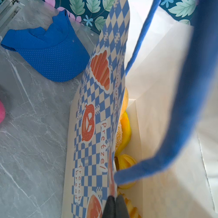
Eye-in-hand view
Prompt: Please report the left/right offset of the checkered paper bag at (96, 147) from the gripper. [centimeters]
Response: It comes to 2.3 cm to the left.

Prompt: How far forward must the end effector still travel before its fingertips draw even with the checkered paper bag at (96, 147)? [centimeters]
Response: Roughly 8.1 cm.

